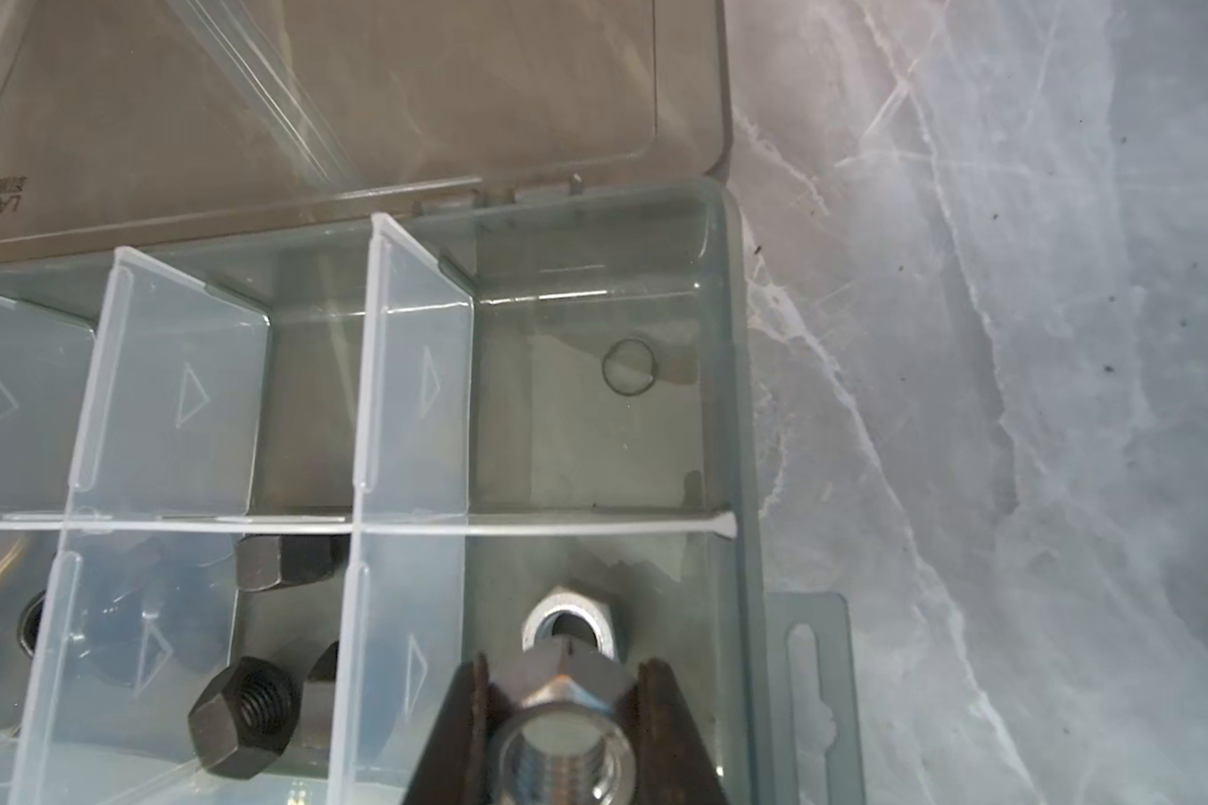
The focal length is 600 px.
the black nut located at (242, 718) physical width	2.5 centimetres
the black nut located at (242, 718) depth estimate	15.0 centimetres
direct distance the silver nut located at (563, 610)–the black nut located at (242, 718)	8.4 centimetres
